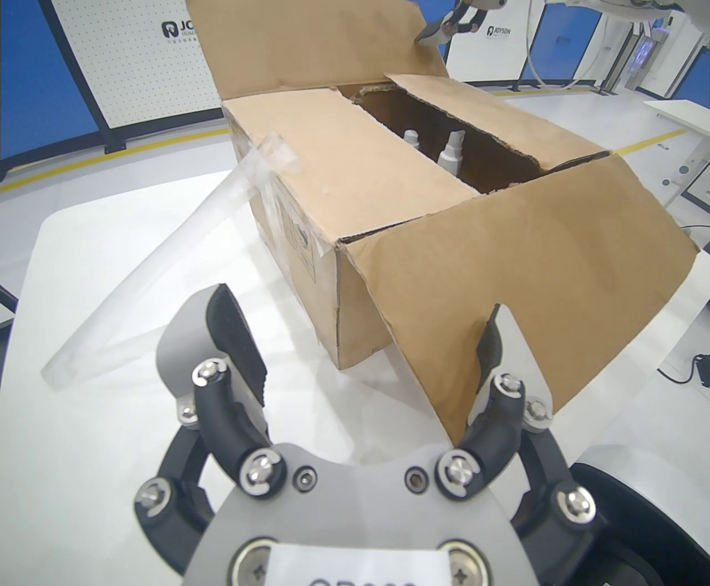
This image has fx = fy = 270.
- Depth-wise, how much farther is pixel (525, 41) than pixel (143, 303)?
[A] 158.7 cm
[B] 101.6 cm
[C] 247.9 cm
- [C] 247.9 cm
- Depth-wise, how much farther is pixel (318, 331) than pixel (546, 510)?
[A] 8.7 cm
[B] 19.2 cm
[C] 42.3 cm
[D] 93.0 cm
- [B] 19.2 cm
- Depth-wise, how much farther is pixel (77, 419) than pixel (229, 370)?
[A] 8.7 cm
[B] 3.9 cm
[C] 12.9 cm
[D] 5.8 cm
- [C] 12.9 cm
